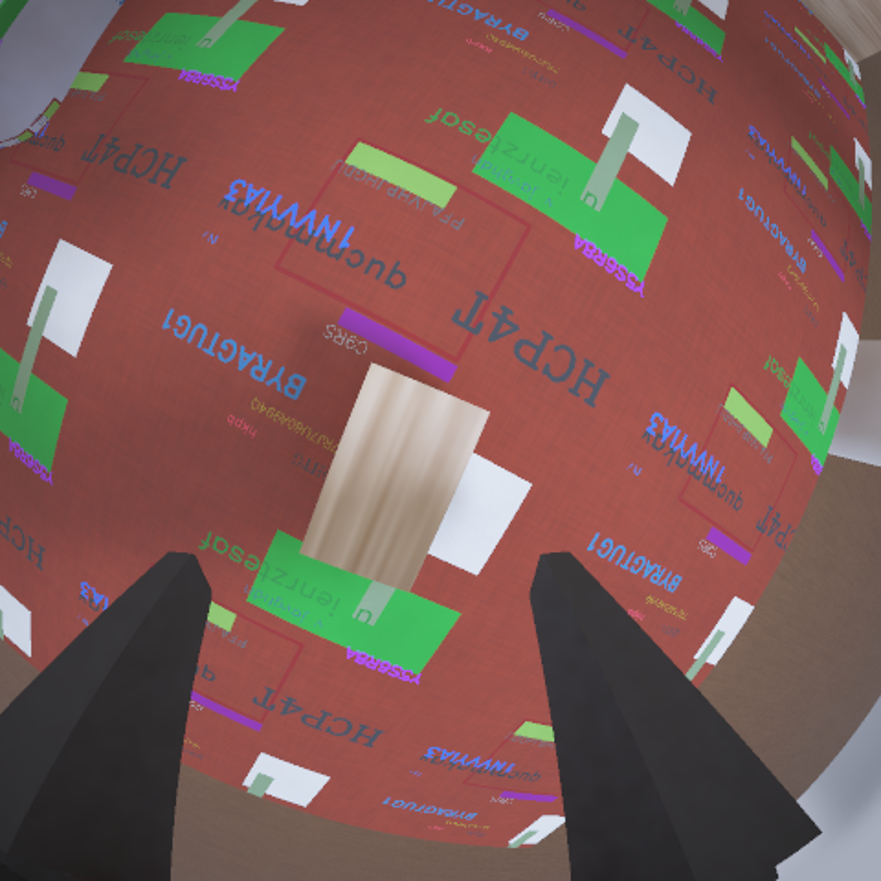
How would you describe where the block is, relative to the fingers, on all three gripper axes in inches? The displacement from the fingertips to the block in the end-effector frame is 0.3 inches to the right, 1.0 inches up and 0.3 inches forward.
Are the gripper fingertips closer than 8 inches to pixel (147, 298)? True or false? true
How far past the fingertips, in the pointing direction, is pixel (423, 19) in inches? The along-axis distance from the fingertips to pixel (423, 19) works out to 3.8 inches.
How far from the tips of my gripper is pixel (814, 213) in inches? From the end effector fingertips to pixel (814, 213) it is 10.0 inches.
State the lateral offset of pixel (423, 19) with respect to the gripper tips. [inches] The horizontal offset in the image from the tool tip to pixel (423, 19) is 0.7 inches to the right.
